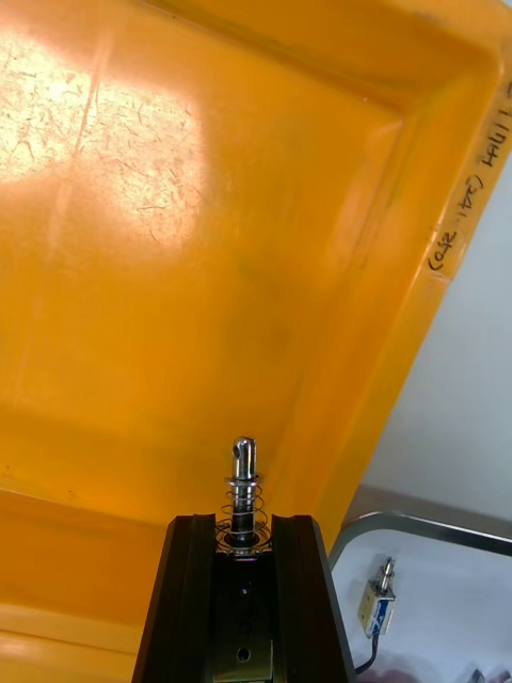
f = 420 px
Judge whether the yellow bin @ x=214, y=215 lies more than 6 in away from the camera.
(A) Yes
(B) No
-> (A)
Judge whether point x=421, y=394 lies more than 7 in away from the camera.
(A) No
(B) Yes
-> (B)
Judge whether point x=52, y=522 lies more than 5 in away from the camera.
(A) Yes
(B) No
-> (A)
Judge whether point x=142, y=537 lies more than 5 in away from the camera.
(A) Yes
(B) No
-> (A)
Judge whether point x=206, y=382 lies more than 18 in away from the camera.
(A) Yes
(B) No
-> (B)
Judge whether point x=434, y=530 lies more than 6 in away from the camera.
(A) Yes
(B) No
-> (A)
